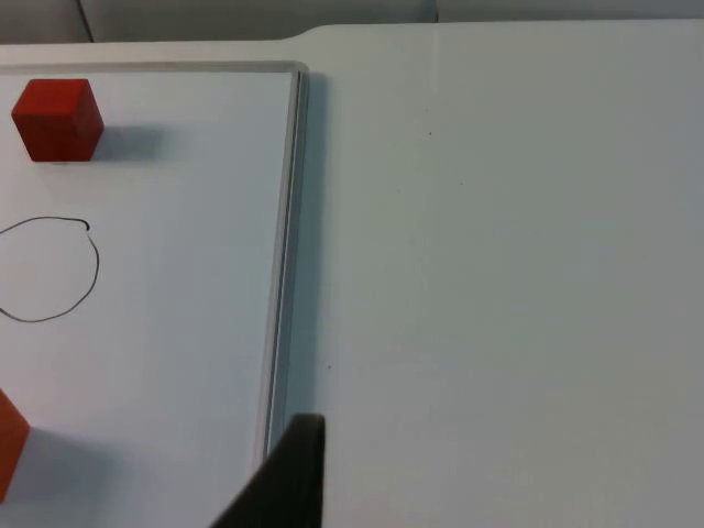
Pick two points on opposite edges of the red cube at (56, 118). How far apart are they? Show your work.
Physical size ≈ 6.7 cm
Edges: (56, 80), (58, 161)
Apparent size = √((58 − 56)² + (161 − 80)²) = 81 px
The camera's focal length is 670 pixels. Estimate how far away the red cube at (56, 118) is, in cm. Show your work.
Depth = focal length × physical size / apparent size = 670 × 6.7 / 81 = 55.4 cm
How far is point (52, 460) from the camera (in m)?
0.403
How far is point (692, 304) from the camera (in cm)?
47.3
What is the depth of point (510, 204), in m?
0.543
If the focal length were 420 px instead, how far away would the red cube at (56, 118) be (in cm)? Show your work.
Depth = focal length × physical size / apparent size = 420 × 6.7 / 81 = 34.7 cm
